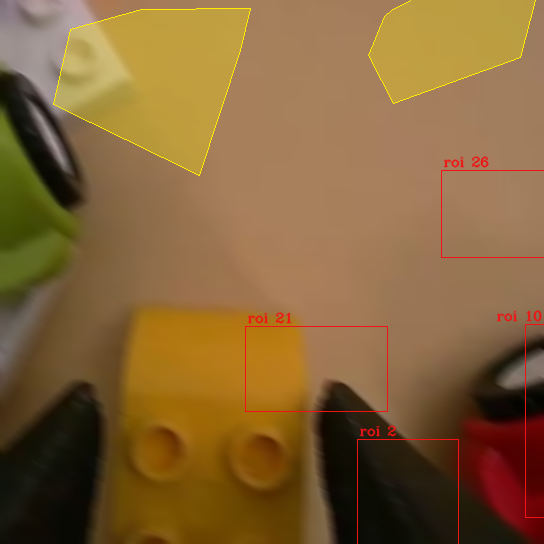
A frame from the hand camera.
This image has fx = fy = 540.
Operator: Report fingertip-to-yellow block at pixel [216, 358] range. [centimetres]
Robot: roughly 1.4 centimetres
